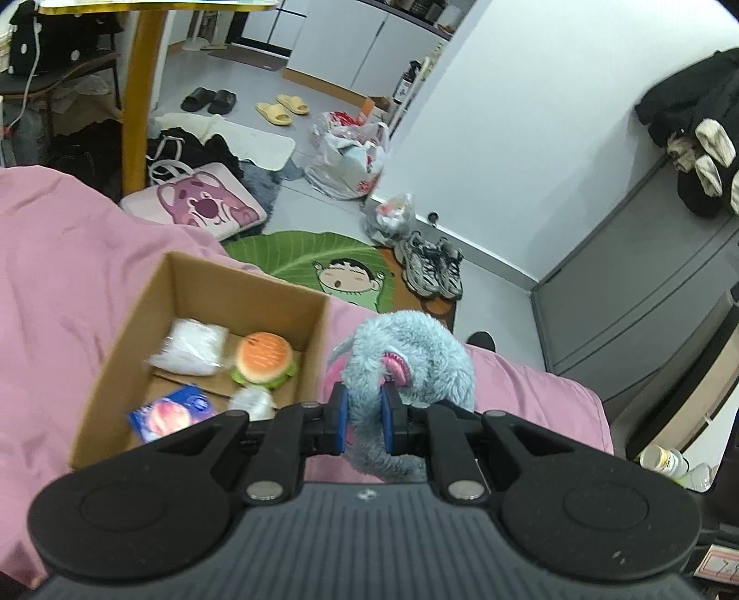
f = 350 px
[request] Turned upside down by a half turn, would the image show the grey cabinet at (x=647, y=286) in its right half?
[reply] No
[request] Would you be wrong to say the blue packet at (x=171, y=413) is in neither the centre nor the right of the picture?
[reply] No
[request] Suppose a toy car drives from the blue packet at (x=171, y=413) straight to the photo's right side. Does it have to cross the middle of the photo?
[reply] Yes
